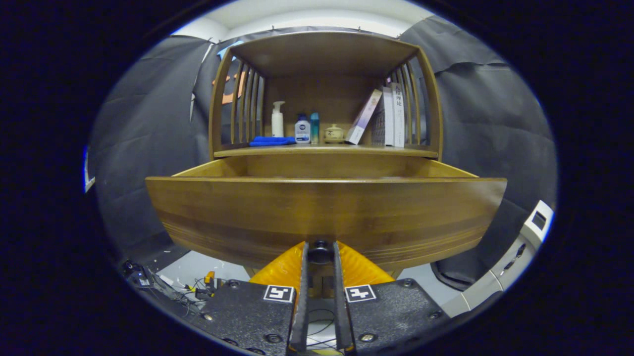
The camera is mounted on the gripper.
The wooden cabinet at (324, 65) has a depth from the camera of 46.0cm.
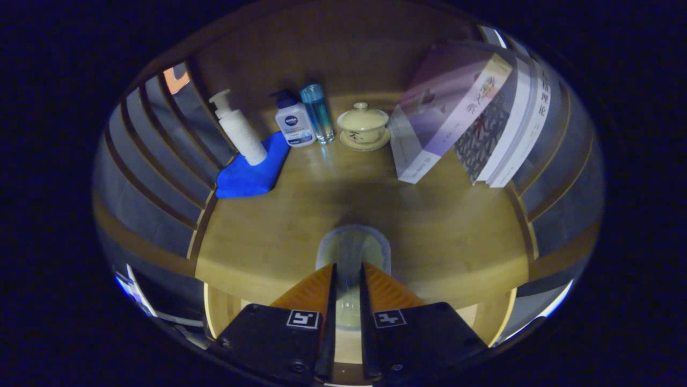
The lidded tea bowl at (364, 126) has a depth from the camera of 24.5cm.
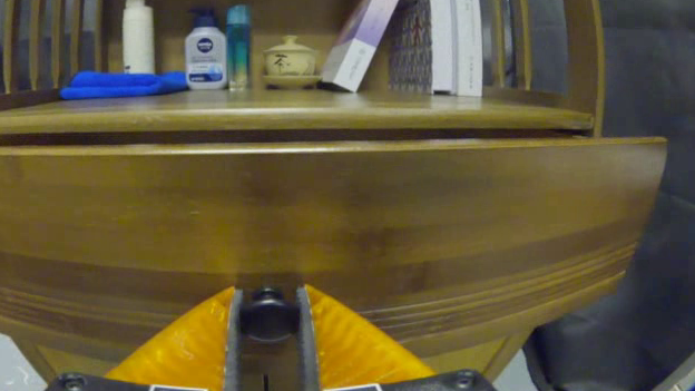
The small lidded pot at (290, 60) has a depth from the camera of 45.3cm.
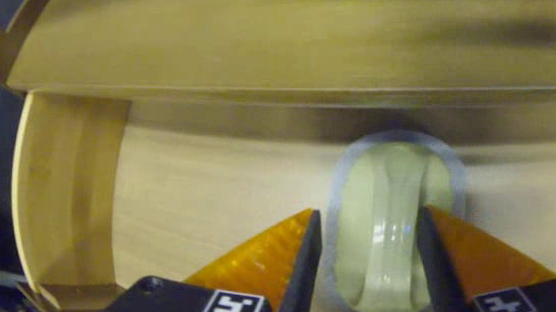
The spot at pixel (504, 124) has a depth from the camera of 16.8cm.
